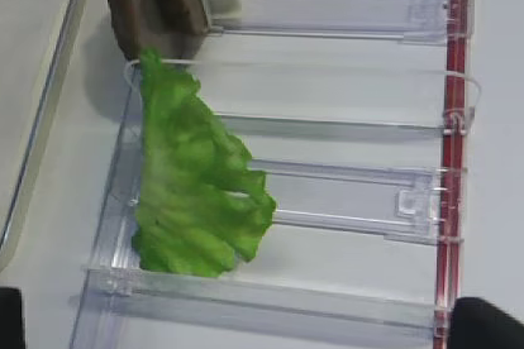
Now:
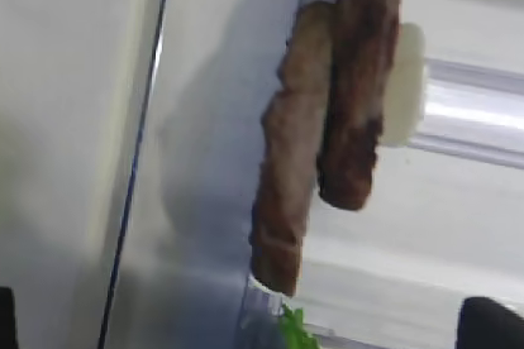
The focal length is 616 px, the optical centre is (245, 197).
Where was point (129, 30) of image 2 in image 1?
out of view
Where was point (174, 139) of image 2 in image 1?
[94, 49]
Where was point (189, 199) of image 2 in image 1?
[102, 83]
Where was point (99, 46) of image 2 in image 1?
[49, 1]
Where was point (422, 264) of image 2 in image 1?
[262, 103]
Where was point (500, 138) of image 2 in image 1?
[307, 21]
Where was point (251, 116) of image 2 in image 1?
hidden
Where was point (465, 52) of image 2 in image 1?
out of view
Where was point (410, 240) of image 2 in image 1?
[253, 89]
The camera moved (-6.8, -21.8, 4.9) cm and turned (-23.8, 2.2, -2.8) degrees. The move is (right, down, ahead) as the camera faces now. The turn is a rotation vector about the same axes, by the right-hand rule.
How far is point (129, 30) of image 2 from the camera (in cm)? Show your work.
Match in image 1: out of view, so can't triangulate
Depth ≈ 25.6 cm
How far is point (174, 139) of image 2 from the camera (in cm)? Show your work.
Match in image 1: (94, 49)
Lens distortion: small
Corrected for the turn = (94, 49) rotated by (23.8, -2.2, 2.8) degrees = (47, -287)
Shift in y = -287 − 139 = -426 px
Pixels from centre = -287 − 197 = -484 px
Depth = (focal length × move down − pixels from centre × move ahead) / shift = (616 × (-21.8) − (-484) × 4.9) / (-426) = (-13428.8 − (-2371.6)) / (-426) = -11057.2 / (-426) = 26.0 cm
